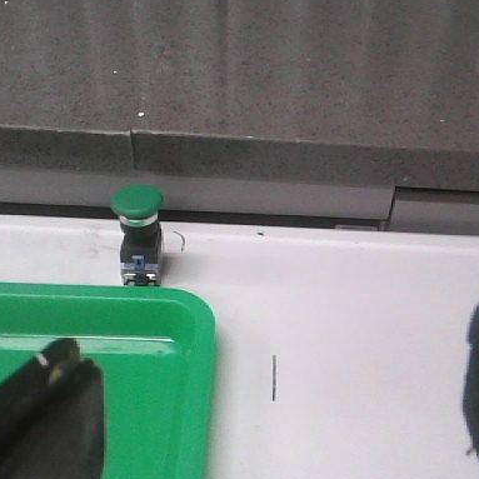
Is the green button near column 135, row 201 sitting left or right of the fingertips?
Left
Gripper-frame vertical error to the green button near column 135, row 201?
Down 8.4 centimeters
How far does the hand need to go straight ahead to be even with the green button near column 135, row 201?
33.0 centimeters
